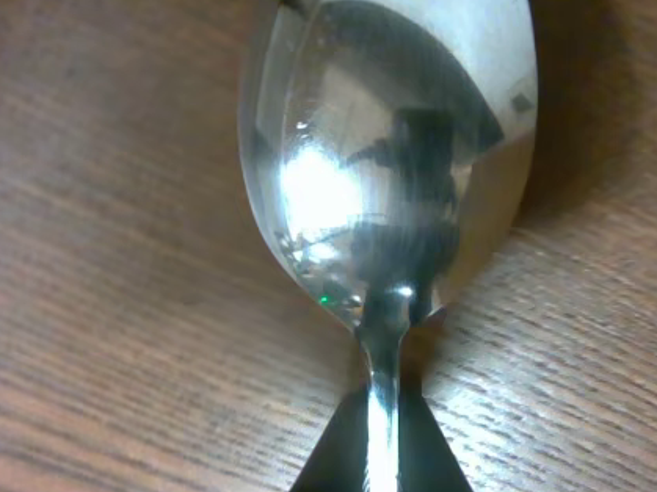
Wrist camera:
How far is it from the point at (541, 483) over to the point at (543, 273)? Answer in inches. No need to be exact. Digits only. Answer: 2
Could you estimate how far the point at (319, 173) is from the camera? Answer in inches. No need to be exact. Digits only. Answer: 3
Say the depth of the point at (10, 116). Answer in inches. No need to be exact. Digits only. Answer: 3
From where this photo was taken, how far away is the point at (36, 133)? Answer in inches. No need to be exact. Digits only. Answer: 3
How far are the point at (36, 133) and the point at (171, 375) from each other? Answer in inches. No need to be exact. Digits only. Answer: 2
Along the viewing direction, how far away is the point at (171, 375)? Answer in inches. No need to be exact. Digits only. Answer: 4
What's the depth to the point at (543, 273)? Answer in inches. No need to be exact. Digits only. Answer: 3
